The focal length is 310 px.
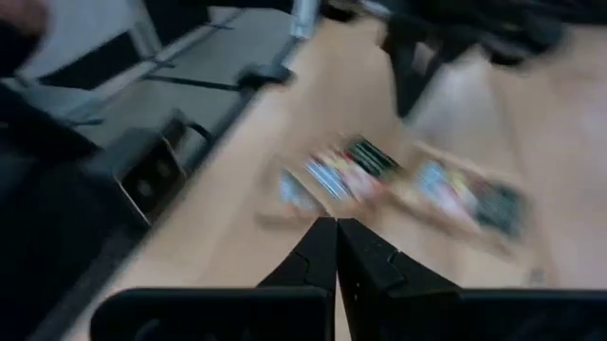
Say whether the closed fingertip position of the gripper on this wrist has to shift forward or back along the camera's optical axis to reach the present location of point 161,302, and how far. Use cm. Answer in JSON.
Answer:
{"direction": "back", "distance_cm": 7.4}

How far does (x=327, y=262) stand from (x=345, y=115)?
227 millimetres

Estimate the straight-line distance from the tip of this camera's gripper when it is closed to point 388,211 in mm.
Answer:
97

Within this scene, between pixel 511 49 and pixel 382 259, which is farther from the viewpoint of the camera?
pixel 511 49

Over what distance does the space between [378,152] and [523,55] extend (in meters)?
0.133

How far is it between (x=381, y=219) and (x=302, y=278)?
14.0 centimetres

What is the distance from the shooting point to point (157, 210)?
0.195 metres

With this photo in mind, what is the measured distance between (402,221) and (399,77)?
0.371 ft

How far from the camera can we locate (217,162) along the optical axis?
0.240m

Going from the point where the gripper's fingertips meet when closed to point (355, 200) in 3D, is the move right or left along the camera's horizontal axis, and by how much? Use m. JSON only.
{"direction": "right", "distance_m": 0.022}

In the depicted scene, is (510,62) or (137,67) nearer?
(510,62)

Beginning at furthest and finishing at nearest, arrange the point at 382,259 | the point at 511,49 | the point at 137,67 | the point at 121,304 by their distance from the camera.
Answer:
the point at 137,67 > the point at 511,49 > the point at 382,259 > the point at 121,304

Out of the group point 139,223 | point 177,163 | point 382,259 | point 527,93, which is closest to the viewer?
point 382,259

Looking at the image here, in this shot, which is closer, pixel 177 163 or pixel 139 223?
pixel 139 223

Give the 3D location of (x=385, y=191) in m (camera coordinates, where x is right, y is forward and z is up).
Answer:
(0.054, 0.205, -0.013)

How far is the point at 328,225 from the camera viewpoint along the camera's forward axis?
94 mm

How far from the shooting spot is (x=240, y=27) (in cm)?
279.5

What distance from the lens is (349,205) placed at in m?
0.194

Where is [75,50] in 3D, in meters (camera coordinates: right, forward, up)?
(-1.375, 1.825, 0.729)

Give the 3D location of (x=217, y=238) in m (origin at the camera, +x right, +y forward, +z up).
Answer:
(-0.053, 0.189, -0.041)

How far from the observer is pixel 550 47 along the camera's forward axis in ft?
0.705

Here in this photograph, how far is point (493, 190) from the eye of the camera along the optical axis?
0.684ft

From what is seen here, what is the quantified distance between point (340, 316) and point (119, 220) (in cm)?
13.5

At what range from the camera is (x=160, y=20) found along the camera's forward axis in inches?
94.28

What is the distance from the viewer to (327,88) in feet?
1.040

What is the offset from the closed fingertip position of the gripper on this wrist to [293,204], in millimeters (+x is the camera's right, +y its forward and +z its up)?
(-18, 89, -2)

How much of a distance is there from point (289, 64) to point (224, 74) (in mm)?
1931
